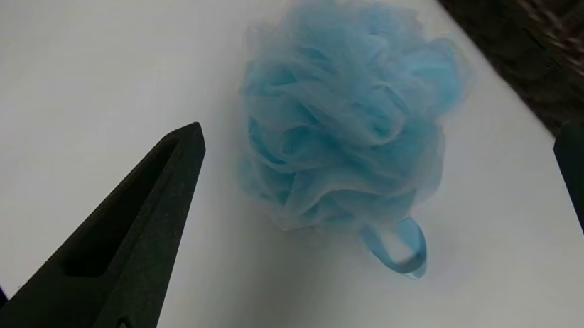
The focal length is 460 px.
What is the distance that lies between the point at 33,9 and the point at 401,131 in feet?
0.905

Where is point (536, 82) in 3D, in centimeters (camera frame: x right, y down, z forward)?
(18.3, -6.2, 32.9)

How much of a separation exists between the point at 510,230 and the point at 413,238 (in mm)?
80

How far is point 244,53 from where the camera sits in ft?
1.161

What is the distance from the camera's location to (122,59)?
342mm

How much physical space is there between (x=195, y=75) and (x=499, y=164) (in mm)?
243

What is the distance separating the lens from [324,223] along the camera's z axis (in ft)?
1.055

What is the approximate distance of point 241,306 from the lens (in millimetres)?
308

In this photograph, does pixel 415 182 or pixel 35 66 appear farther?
pixel 35 66

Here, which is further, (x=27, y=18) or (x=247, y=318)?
(x=27, y=18)

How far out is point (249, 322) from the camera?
1.006 ft

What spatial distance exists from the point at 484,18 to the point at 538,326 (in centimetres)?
23.3

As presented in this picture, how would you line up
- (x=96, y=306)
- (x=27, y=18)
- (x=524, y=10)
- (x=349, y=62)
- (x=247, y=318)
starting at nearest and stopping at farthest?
1. (x=96, y=306)
2. (x=349, y=62)
3. (x=524, y=10)
4. (x=247, y=318)
5. (x=27, y=18)

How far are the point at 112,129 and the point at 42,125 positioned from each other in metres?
0.043

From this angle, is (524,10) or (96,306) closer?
(96,306)

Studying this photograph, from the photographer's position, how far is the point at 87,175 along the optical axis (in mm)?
319

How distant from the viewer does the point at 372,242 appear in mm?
327

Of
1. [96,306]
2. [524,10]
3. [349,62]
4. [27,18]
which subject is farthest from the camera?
[27,18]

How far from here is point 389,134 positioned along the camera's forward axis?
0.239 meters

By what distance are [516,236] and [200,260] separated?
23.4 cm

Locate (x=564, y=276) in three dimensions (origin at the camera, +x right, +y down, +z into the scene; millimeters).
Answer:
(209, 86, 335)

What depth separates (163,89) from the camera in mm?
339

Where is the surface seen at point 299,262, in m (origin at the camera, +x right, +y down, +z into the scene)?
(0.006, 0.067, 0.320)
